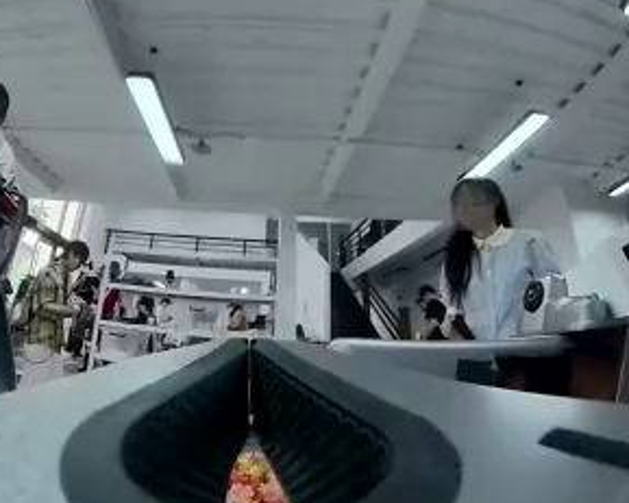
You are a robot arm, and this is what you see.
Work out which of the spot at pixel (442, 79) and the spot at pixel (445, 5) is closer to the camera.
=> the spot at pixel (445, 5)
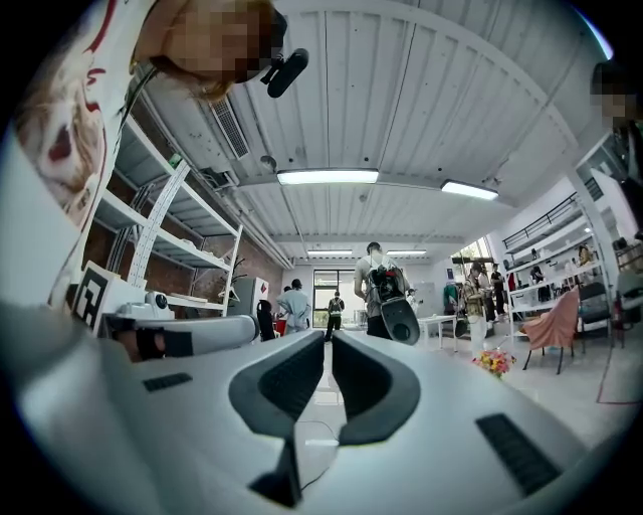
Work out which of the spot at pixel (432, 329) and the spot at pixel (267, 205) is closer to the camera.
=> the spot at pixel (267, 205)
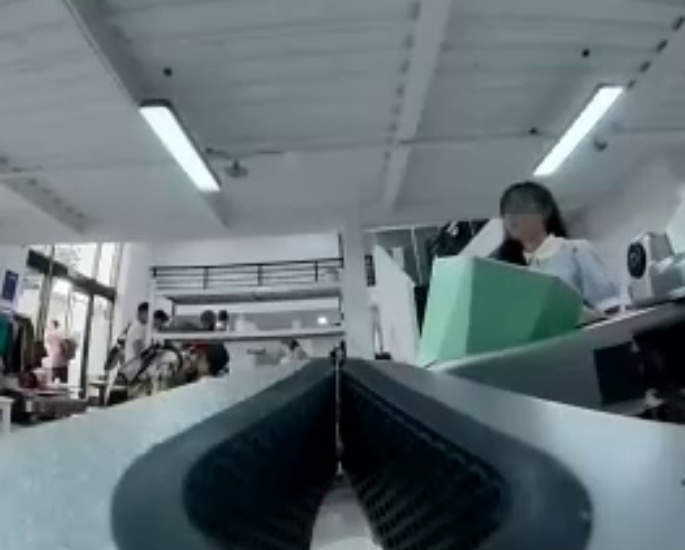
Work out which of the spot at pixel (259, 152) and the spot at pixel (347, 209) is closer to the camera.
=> the spot at pixel (259, 152)
